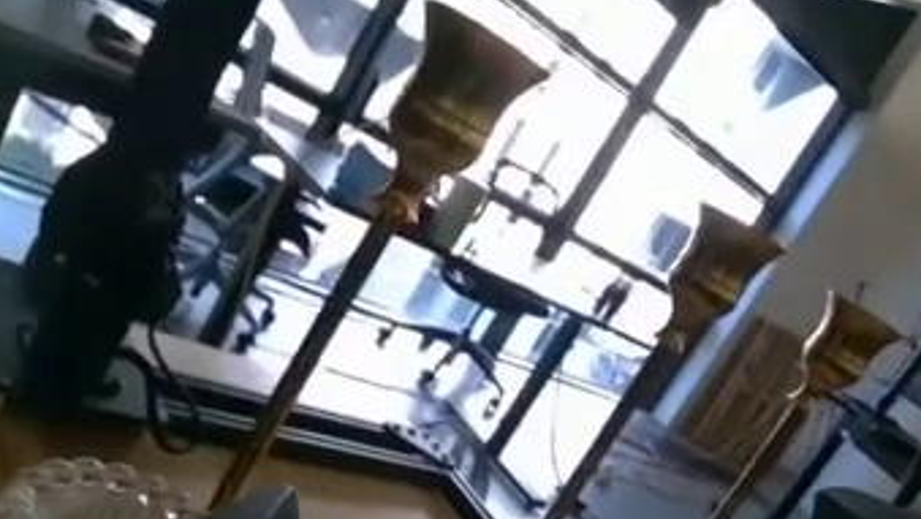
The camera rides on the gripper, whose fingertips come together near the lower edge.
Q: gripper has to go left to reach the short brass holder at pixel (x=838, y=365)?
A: no
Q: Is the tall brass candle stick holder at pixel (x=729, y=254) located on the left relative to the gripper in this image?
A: no
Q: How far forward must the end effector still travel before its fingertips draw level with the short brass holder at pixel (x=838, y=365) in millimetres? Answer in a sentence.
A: To be level with the short brass holder at pixel (x=838, y=365), the gripper must still advance 222 millimeters.
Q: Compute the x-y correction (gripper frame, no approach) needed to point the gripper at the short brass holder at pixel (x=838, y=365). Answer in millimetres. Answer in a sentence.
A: To center the short brass holder at pixel (x=838, y=365) on the tool axis, the gripper moves 123 millimeters right and 63 millimeters down.
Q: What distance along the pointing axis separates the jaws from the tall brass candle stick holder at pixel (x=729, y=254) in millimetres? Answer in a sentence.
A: Measured along the approach axis, the fingertips are short of the tall brass candle stick holder at pixel (x=729, y=254) by 171 millimeters.
